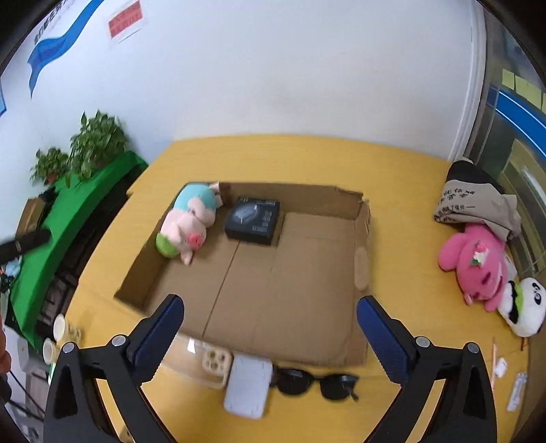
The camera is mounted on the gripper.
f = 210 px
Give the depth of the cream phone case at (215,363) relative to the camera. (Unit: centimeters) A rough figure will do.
Maybe 31 cm.

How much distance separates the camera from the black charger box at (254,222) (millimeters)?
I'd estimate 449 mm.

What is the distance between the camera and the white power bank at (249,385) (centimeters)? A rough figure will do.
Depth: 27 cm.

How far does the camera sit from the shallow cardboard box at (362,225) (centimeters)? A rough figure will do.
Looks like 40 cm.

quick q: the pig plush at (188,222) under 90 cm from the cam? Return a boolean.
true

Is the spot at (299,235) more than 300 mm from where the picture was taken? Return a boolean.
true

